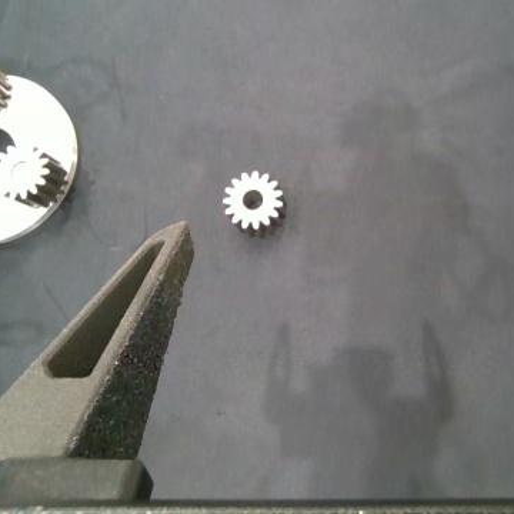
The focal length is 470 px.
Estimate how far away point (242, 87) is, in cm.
36.3
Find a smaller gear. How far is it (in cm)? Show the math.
Pixel: (254, 212)
Edge pixels: (240, 178), (271, 231)
Size in pixels = √((271 - 240)² + (231 - 178)²) = 61 px
Physical size ≈ 4.3 cm
Distance = focal length · physical size / size in pixels = 470 · 4.3 / 61 = 33.1 cm
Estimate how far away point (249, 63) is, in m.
0.366
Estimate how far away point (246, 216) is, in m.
0.319
